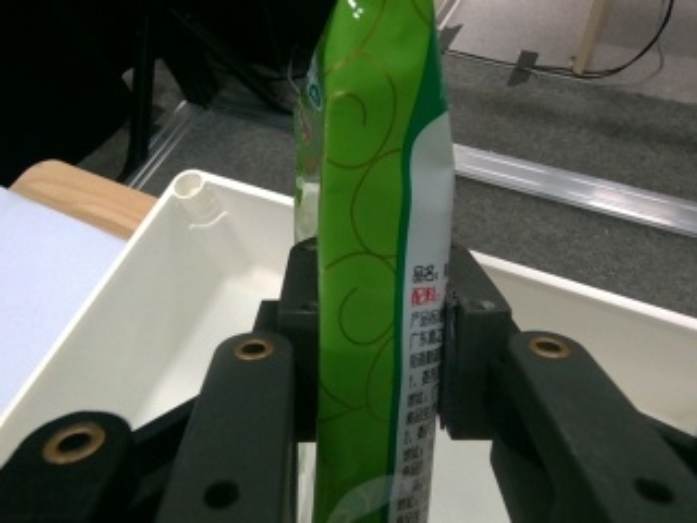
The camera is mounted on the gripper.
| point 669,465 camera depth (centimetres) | 5.1 |
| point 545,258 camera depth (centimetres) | 105.1 |
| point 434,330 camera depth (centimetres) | 7.8 |
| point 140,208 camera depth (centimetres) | 38.9 |
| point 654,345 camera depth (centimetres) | 19.3 |
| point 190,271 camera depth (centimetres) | 28.1 |
